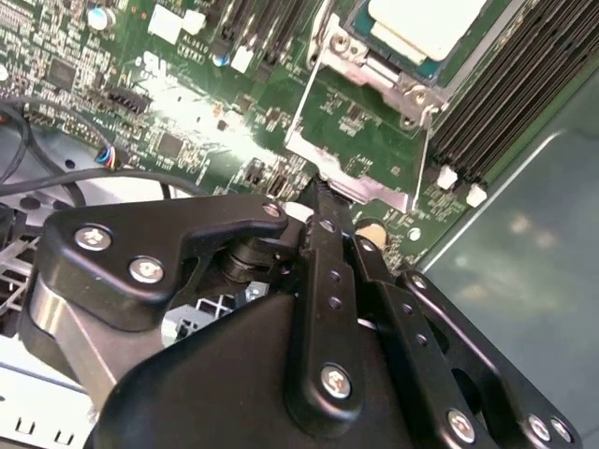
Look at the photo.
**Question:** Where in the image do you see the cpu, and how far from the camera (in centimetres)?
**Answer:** (426, 22), 15.9 centimeters

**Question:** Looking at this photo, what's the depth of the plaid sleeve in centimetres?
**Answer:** plaid sleeve not found

